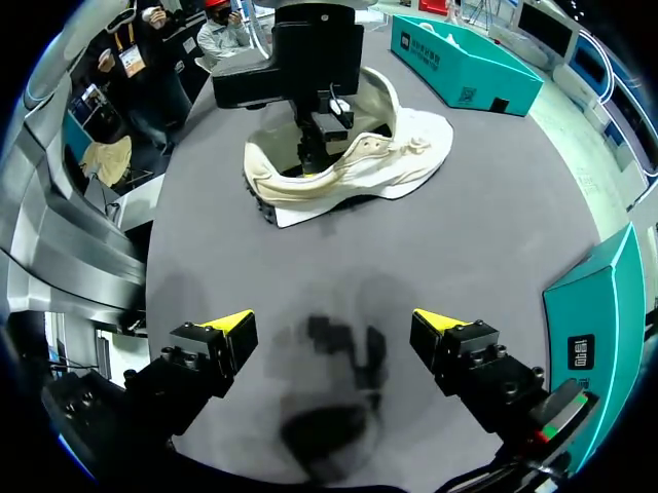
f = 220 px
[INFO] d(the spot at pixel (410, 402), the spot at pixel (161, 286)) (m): 0.378
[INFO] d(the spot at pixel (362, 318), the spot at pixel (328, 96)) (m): 0.220
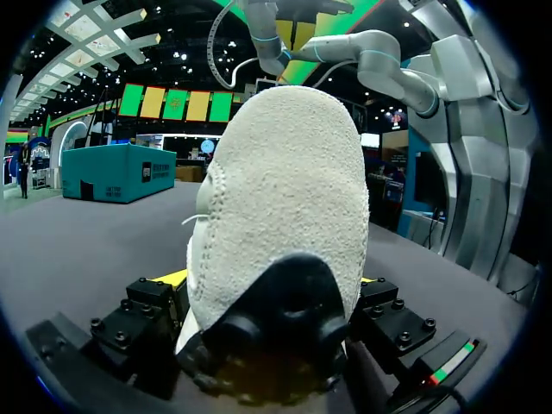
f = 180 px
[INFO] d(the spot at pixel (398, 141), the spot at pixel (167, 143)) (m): 5.846
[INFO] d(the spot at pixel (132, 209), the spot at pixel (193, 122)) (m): 5.062
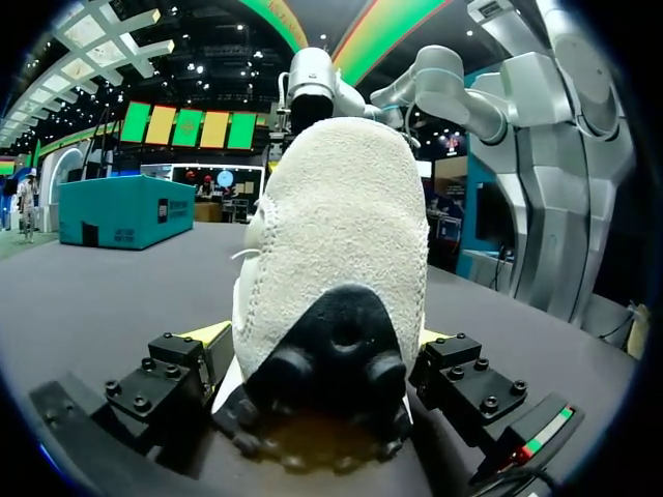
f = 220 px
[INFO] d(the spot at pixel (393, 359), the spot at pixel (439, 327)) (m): 0.170
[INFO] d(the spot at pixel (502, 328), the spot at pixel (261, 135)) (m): 5.879
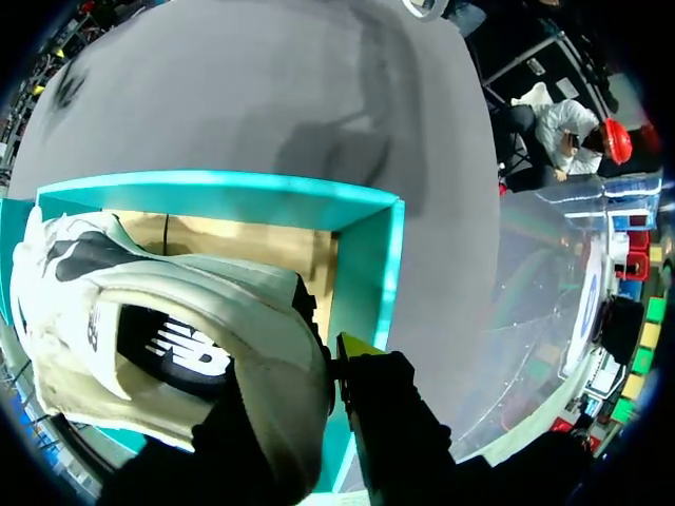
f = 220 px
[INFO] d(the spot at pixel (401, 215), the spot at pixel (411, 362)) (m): 0.261
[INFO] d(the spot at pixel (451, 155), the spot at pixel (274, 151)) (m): 0.258
